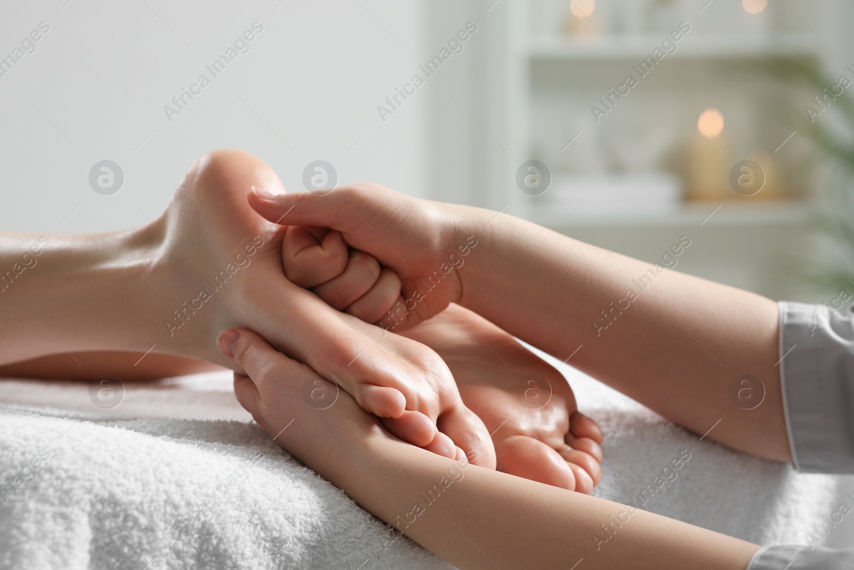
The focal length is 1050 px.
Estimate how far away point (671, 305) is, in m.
0.617
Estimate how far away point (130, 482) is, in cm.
45.7
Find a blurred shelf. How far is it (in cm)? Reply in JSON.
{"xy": [682, 46], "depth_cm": 154.8}
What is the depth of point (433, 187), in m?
1.600
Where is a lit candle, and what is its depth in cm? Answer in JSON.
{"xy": [710, 158], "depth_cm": 156.7}
